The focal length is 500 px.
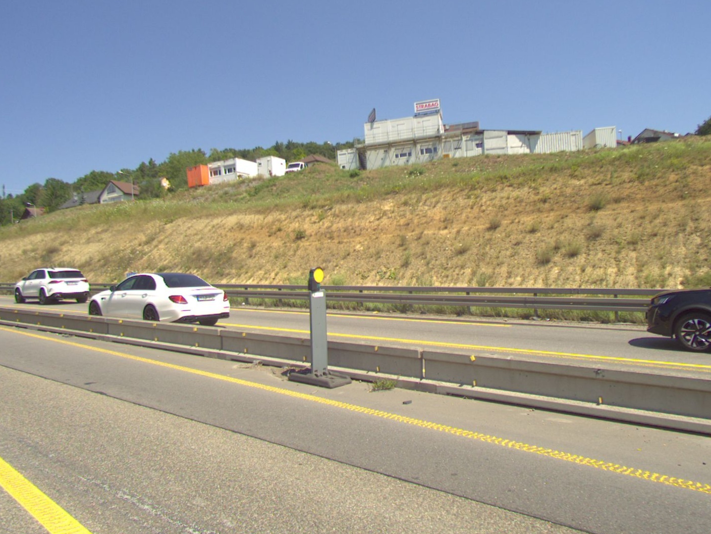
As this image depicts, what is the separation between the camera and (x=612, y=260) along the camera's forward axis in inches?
683

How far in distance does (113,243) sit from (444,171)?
30858 millimetres

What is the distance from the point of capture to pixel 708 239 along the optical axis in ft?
53.8

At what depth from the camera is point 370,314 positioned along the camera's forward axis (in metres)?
16.5

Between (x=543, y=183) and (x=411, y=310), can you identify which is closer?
(x=411, y=310)

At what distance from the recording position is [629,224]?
1878cm

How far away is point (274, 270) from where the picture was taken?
89.6ft

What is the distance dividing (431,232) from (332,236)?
20.7ft

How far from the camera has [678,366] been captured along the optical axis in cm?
743

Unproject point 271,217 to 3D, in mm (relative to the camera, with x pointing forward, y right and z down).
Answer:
(35061, -5858, -3358)

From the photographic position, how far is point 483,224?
2289 cm

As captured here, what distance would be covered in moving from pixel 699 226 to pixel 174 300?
55.6 ft

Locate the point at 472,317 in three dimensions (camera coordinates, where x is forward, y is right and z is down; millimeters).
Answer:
(14722, 3423, 1427)

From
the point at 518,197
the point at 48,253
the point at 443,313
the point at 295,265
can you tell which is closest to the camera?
the point at 443,313

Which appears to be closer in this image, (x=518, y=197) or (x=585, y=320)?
(x=585, y=320)

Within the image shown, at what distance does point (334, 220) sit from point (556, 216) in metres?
13.3

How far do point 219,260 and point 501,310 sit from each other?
21.3 m

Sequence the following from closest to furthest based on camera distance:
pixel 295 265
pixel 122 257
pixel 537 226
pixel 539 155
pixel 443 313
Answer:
pixel 443 313
pixel 537 226
pixel 295 265
pixel 122 257
pixel 539 155

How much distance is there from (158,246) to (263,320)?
27362mm

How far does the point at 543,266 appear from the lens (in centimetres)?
1861

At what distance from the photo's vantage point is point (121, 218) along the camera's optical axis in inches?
2054

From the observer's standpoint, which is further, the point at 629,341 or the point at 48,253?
the point at 48,253

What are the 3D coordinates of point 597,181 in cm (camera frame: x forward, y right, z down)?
(2230, 1073, -370)
